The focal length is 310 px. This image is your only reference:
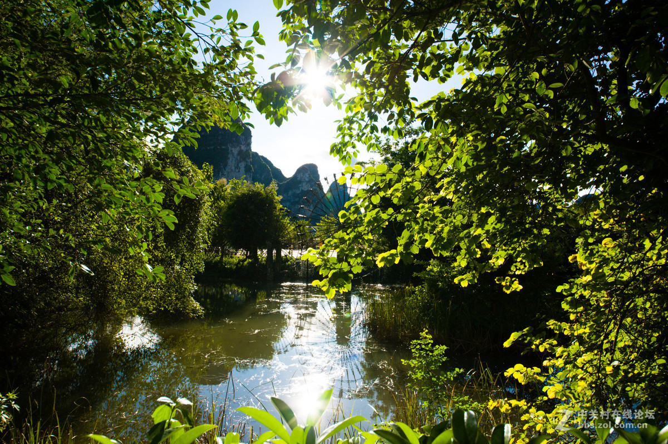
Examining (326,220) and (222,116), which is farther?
(326,220)

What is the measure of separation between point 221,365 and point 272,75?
6.86 m

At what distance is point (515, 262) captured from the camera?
2.81 meters

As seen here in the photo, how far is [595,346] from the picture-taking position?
1982 mm

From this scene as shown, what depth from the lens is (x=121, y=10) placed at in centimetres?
218

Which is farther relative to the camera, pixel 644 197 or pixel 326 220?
pixel 326 220

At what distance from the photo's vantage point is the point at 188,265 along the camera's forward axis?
995cm

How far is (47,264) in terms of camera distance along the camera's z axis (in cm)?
462

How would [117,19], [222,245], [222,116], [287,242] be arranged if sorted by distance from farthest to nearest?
[222,245], [287,242], [222,116], [117,19]

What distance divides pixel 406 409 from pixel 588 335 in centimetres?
306

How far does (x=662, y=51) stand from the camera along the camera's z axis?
1.38 meters

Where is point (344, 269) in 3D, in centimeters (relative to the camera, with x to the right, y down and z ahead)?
(6, 29, 190)

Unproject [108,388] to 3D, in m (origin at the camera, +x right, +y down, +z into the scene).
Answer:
(-4.12, 3.03, 5.63)

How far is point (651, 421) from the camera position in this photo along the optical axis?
139cm

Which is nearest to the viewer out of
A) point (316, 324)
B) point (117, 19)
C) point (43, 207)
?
point (117, 19)

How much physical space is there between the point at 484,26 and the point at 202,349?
8456 mm

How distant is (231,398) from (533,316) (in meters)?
6.66

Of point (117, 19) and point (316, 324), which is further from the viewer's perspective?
point (316, 324)

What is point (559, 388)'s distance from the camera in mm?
2045

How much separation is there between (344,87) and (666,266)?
7.73 feet

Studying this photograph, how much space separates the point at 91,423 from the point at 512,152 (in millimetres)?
6369

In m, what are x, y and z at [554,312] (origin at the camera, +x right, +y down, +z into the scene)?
(4.84, 1.98, 6.76)

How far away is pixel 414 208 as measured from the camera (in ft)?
7.18
